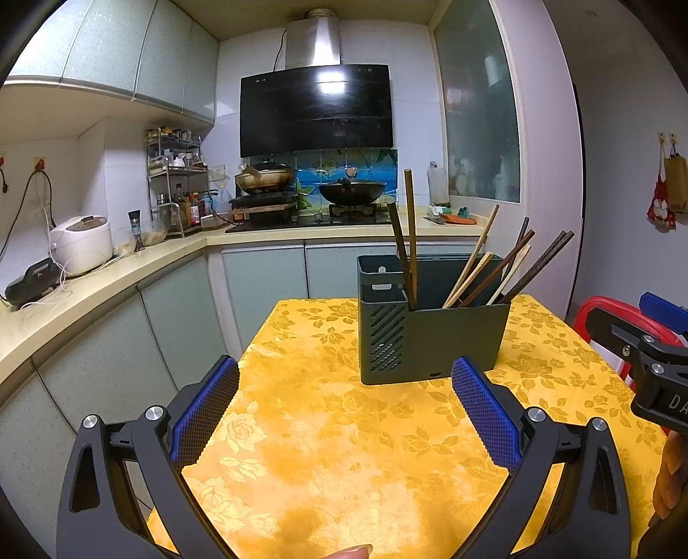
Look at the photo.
Compare the depth of the spot at pixel (x=459, y=141) and the spot at pixel (x=157, y=268). Which is farther?
Answer: spot at pixel (x=459, y=141)
Let me know the depth of the spot at pixel (x=560, y=302). Use inches. Number only.
Answer: 30.9
How far away from the viewer does the spot at pixel (x=308, y=92) sit in inches? Number only.
Answer: 45.0
Can you tell if the spot at pixel (x=432, y=259) is more than 8.9 in away from the camera? True or false?
Answer: true
